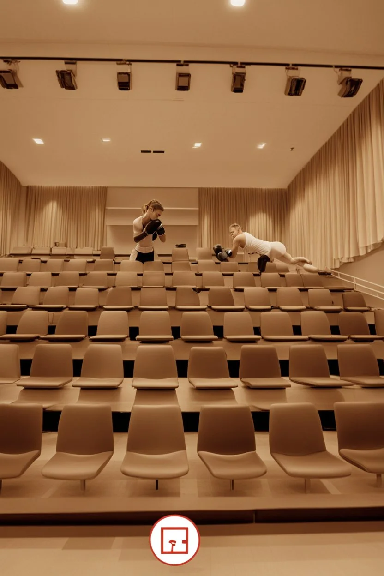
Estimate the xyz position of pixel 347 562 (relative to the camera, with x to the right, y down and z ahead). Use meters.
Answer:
(0.65, 1.15, 1.52)

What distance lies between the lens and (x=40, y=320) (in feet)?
12.0

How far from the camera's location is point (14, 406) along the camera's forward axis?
2270mm

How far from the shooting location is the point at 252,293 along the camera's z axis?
4.35m

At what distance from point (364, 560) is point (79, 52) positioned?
5408 mm

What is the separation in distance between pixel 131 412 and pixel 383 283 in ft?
12.8

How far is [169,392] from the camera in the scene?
114 inches

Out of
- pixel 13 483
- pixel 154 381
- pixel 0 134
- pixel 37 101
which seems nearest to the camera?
pixel 13 483

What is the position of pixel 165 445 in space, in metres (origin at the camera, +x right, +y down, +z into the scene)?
(-0.17, 0.98, 2.25)

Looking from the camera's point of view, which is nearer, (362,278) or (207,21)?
(207,21)

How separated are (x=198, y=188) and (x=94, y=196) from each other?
2575 mm

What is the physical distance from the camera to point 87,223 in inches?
348

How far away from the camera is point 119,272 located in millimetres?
4793

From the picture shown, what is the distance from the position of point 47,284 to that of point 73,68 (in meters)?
2.73

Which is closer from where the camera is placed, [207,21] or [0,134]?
[207,21]

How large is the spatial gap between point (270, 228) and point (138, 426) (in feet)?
24.3

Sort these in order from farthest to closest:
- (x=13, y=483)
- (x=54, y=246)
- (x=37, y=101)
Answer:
(x=54, y=246), (x=37, y=101), (x=13, y=483)

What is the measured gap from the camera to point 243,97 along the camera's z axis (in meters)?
5.20

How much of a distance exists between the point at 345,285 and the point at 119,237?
5.67 meters

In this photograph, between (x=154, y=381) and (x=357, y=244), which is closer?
(x=154, y=381)

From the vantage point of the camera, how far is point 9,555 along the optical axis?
1.53 metres

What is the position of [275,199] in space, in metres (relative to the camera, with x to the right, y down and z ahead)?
(2.08, -2.20, 8.98)

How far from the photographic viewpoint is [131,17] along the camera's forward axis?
396cm
